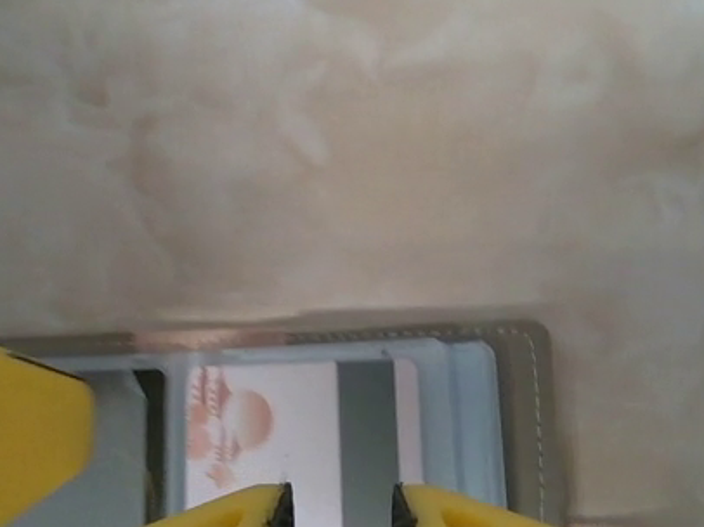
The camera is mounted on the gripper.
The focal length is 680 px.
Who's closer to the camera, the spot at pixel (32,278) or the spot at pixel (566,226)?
It's the spot at pixel (566,226).

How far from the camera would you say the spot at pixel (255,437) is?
That's 15.2 cm.

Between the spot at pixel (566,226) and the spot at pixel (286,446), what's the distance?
7.7 cm

